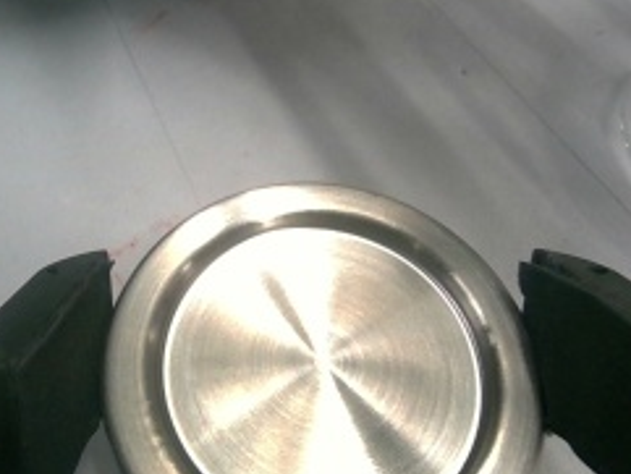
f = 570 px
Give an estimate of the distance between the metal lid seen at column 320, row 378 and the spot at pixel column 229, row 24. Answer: 12.3 cm
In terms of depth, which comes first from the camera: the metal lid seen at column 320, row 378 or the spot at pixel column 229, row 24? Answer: the metal lid seen at column 320, row 378
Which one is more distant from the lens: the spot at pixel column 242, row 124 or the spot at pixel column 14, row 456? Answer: the spot at pixel column 242, row 124
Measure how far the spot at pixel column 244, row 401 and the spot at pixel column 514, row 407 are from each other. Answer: 3.7 cm
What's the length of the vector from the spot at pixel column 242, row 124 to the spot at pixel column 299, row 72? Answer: 2.5 cm
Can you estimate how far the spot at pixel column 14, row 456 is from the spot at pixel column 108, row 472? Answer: 3.5 cm
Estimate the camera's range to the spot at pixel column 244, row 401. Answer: 7.6 cm
